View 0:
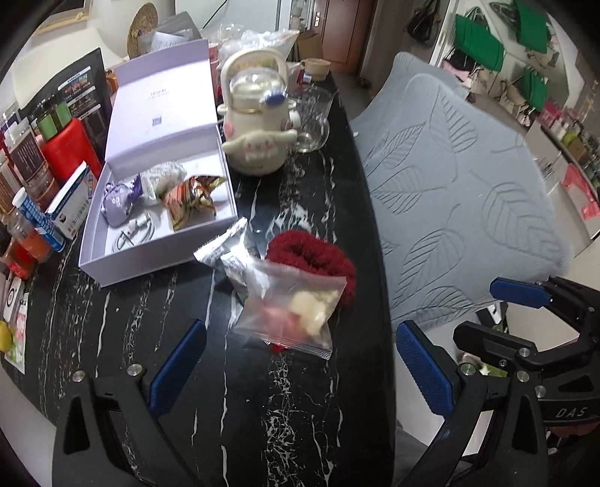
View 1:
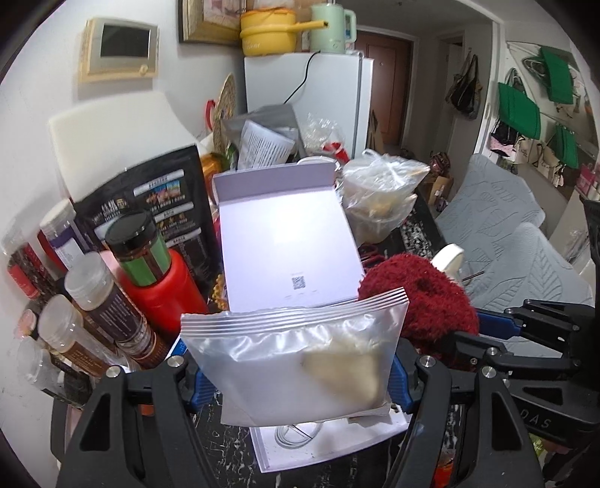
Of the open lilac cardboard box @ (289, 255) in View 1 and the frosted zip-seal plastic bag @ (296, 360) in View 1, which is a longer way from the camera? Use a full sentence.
Given the open lilac cardboard box @ (289, 255) in View 1 and the frosted zip-seal plastic bag @ (296, 360) in View 1, the farther one from the lens is the open lilac cardboard box.
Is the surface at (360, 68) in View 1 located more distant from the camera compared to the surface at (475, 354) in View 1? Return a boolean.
true
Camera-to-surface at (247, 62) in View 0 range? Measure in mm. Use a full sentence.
The distance between the lens and the surface at (247, 62) in View 0 is 228 mm.
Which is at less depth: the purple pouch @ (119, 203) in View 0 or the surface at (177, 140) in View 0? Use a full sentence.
Comparing how far the purple pouch @ (119, 203) in View 0 and the surface at (177, 140) in View 0 are from the camera, the nearer is the purple pouch @ (119, 203) in View 0.
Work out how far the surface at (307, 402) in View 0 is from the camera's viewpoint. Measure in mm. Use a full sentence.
The camera is separated from the surface at (307, 402) in View 0 by 202 mm.
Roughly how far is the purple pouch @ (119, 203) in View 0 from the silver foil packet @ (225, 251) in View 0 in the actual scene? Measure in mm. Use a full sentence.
The silver foil packet @ (225, 251) in View 0 lies at a distance from the purple pouch @ (119, 203) in View 0 of about 213 mm.
